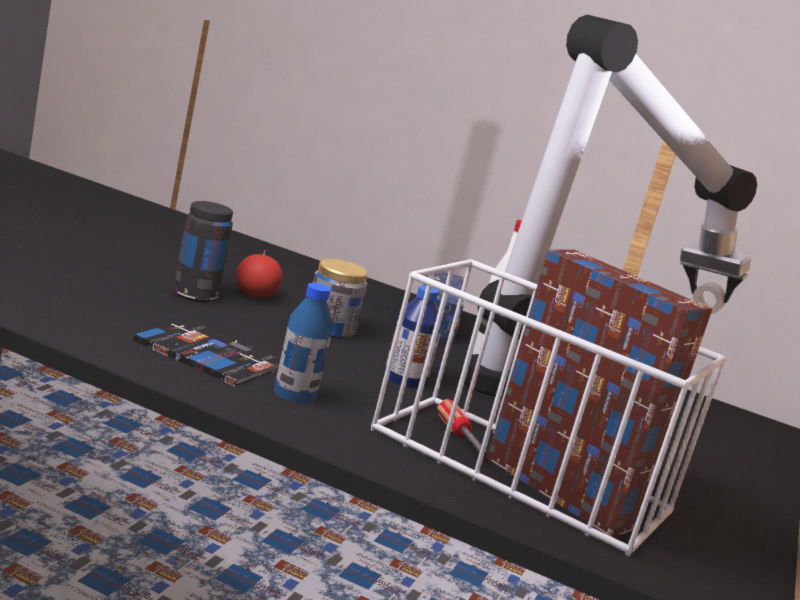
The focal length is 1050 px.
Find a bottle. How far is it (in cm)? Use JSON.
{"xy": [305, 347], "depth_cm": 134.8}
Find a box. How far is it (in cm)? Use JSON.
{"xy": [621, 329], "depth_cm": 119.7}
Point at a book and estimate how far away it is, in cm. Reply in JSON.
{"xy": [209, 352], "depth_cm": 143.7}
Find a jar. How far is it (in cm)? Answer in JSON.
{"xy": [343, 294], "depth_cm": 161.4}
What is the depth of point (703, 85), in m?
4.276
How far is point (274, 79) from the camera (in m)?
4.564
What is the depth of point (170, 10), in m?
4.565
